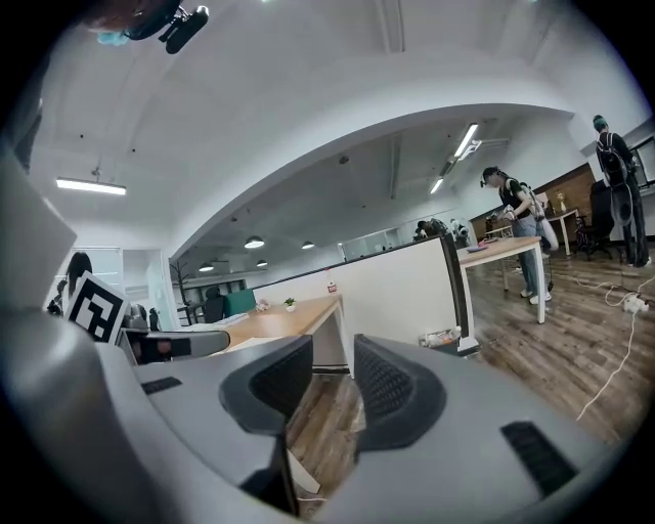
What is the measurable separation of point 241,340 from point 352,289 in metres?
0.826

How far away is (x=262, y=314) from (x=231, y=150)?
2322 mm

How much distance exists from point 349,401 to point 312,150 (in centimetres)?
219.3

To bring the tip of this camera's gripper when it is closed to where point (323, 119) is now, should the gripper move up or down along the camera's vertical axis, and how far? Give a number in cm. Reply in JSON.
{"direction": "up", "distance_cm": 155.2}

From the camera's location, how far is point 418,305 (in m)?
1.031

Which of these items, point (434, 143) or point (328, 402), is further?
point (434, 143)

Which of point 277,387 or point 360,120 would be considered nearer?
point 277,387

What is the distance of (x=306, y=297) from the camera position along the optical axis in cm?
131.2

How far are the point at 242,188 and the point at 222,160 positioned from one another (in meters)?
0.807

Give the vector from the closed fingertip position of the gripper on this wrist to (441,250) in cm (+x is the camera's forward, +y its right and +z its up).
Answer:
(85.2, 78.4, 12.0)

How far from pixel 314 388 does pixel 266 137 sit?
2.770 m

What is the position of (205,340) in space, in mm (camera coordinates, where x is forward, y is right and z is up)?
(139, -146, -93)

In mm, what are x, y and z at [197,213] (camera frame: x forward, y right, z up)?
(2185, -2366, 820)

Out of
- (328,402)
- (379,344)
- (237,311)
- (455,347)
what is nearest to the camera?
(379,344)

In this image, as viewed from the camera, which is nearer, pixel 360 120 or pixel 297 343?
pixel 297 343

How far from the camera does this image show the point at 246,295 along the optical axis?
163.7cm

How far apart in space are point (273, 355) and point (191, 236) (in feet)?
11.218

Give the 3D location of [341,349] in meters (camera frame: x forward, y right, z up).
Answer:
(1.243, 0.089, -0.782)

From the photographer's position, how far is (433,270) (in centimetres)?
98.6

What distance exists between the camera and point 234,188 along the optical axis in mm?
1782

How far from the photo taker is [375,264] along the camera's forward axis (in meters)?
1.115

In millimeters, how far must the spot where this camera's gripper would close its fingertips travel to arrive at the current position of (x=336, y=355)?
1411

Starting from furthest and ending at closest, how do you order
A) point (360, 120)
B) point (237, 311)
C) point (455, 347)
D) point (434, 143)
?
point (434, 143) > point (237, 311) > point (360, 120) > point (455, 347)

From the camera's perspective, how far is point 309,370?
0.098 m

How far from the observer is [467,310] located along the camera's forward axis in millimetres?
948

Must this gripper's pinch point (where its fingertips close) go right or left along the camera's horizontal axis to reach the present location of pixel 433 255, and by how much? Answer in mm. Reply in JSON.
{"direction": "right", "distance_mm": 727}

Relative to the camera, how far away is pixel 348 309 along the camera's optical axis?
3.928 ft
